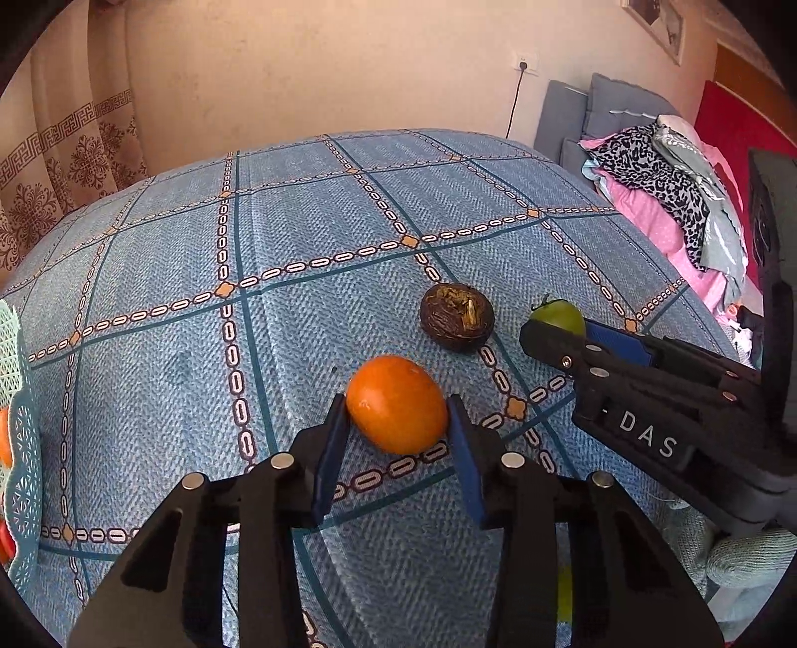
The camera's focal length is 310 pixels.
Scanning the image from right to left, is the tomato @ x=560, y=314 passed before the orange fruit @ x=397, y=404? Yes.
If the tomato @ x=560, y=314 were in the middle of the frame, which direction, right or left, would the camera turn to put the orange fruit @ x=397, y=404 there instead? Left.
